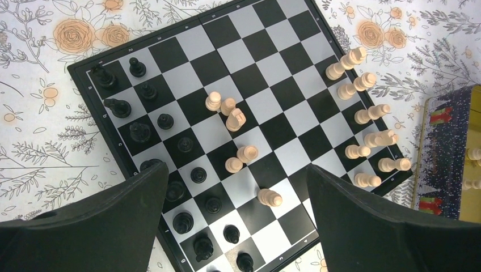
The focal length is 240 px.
Does aligning the hand with the checkered board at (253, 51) involve moving right? Return a boolean. Answer: True
If the hand keeps moving straight where it points, how far until the fingertips are level with the checkered board? I need it in centimetres. Answer: 16.8 centimeters ahead.
whats the distance gripper tips -> the tan pawn at (248, 152)
I need it in centimetres. Answer: Looks like 7.7 centimeters.
